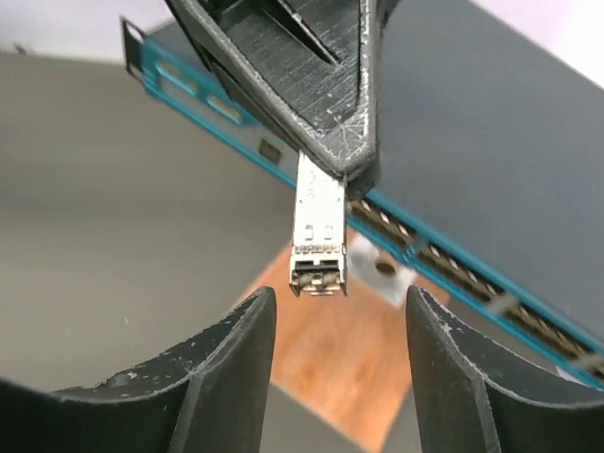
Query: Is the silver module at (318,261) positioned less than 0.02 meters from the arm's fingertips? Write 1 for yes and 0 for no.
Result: 0
